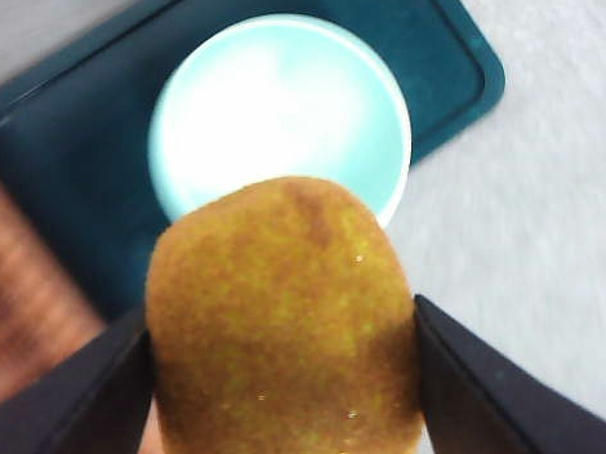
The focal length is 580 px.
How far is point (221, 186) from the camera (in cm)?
30.9
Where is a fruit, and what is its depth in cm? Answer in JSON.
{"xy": [284, 335], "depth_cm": 10.1}
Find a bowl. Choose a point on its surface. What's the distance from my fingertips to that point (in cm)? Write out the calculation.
Where the fingertips would meet: at (291, 314), depth ≈ 12.3 cm
Bowl: at (279, 118), depth ≈ 31.7 cm
Ahead = object depth − fingertip depth = 31.7 − 12.3 = 19.4 cm
Right of the fingertips ≈ -0.5 cm
Down from the fingertips ≈ -6.0 cm
Straight-line distance = √(ahead² + right² + down²) = √(19.4² + (-0.5)² + (-6.0)²) = 20.3 cm
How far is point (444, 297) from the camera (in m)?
0.338
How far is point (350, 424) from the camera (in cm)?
10.2
